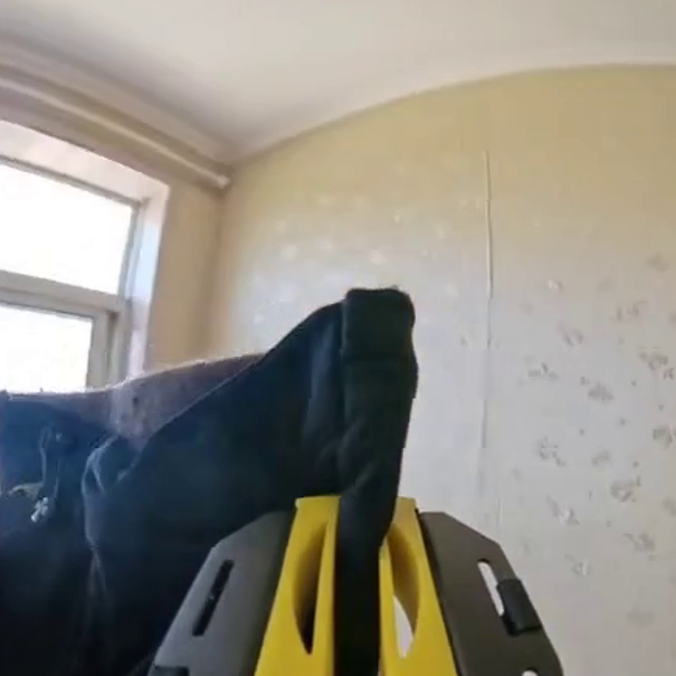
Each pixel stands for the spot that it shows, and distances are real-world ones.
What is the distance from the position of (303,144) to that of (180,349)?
0.961m

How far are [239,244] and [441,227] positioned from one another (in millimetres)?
856

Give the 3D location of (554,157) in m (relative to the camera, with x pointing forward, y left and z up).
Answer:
(1.221, -0.615, 0.587)

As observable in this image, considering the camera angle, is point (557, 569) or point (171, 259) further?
point (171, 259)

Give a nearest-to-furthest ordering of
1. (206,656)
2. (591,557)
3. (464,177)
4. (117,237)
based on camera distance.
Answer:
(206,656) → (591,557) → (464,177) → (117,237)

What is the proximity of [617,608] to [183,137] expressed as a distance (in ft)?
7.572

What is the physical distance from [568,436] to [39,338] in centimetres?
181.5

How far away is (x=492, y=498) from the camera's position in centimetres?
101.0

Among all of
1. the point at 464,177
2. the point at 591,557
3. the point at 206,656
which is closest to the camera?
the point at 206,656

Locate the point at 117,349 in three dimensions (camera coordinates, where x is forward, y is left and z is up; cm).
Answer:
(169.1, 89.2, 0.6)

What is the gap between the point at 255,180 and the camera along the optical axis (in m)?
1.895

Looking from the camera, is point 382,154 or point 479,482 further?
point 382,154

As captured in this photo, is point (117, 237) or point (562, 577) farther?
point (117, 237)

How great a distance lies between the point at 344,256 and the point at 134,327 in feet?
2.833

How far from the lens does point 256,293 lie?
1685 millimetres

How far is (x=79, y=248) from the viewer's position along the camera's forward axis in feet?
5.629

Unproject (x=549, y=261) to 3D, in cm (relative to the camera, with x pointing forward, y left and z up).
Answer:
(113.9, -55.9, 24.2)

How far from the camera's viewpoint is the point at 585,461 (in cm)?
92.8

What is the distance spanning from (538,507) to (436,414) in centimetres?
37.1

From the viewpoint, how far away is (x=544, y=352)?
1.071m

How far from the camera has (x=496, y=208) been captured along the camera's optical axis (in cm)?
126.5

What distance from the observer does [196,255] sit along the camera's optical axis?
188.3 cm

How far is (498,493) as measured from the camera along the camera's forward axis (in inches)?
39.67
